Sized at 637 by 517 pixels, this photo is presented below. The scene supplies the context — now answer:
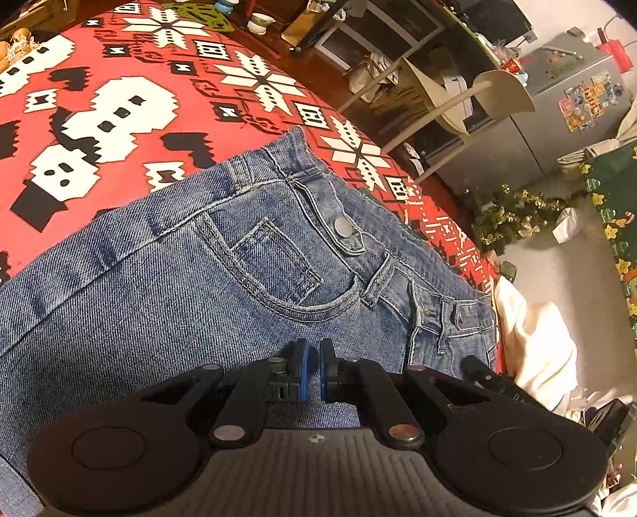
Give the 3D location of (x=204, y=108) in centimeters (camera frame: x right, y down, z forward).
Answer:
(-8.7, -13.0, 18.9)

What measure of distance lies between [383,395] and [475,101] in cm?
169.2

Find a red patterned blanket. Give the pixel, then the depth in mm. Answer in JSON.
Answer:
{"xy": [100, 111], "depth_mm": 135}

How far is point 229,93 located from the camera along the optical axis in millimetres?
209

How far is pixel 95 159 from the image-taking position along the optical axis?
0.428 ft

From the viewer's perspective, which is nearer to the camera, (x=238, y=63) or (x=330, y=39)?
(x=238, y=63)

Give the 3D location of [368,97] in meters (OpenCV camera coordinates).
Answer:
(0.269, -0.974, 1.377)

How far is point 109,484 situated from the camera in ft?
0.11

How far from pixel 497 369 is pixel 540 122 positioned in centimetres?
146.0

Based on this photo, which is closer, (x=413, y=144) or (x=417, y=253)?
(x=417, y=253)

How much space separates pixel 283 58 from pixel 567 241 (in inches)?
65.64

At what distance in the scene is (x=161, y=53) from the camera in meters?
0.18

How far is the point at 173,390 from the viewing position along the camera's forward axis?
76 millimetres

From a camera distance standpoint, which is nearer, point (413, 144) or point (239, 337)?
point (239, 337)

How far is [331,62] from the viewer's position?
1.38 metres

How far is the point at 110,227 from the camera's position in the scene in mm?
121

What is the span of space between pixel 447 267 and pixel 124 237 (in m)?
0.32

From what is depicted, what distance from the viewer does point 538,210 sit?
121.2 cm
